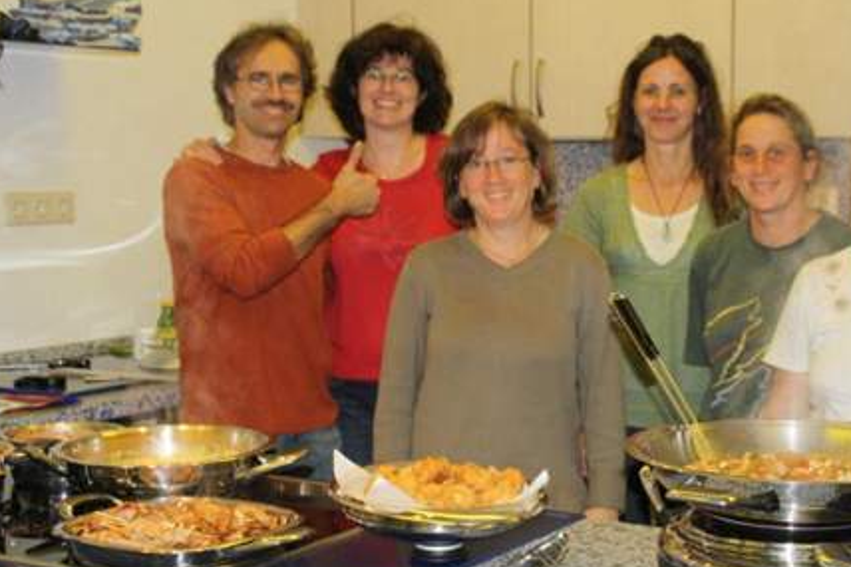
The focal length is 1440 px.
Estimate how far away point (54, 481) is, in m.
2.18
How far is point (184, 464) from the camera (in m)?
2.11
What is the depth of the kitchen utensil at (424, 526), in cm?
183.0
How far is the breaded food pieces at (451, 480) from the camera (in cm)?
194.3
